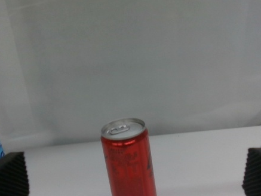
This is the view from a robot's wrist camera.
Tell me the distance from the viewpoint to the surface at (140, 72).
approx. 0.576 metres

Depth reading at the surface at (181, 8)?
approx. 0.529 metres

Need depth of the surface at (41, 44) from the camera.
approx. 0.556 metres

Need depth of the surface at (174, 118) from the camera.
approx. 0.614 metres

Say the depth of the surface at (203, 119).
approx. 0.615 metres

